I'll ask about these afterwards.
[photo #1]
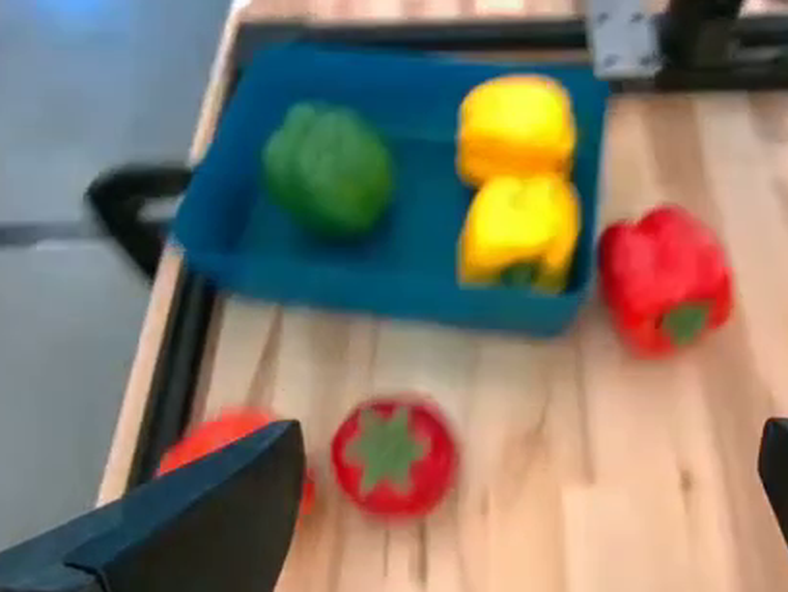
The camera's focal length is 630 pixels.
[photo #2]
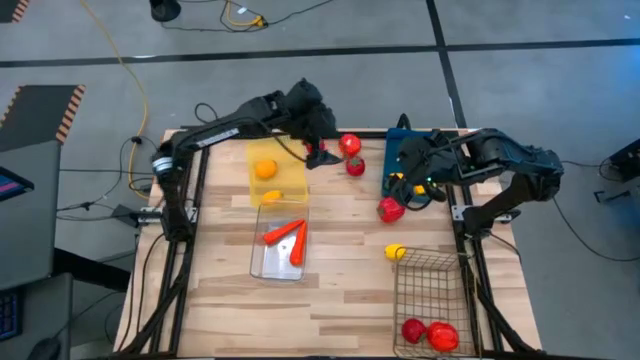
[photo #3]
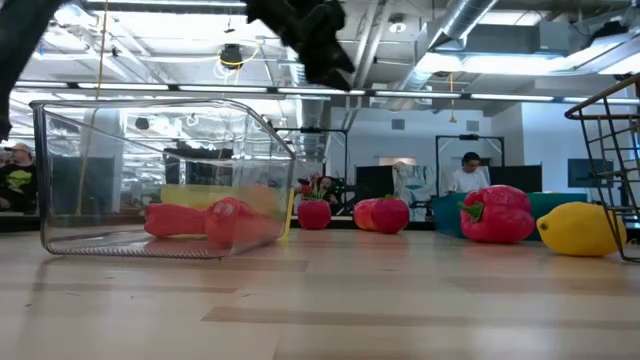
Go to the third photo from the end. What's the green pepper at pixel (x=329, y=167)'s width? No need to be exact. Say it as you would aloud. eight centimetres
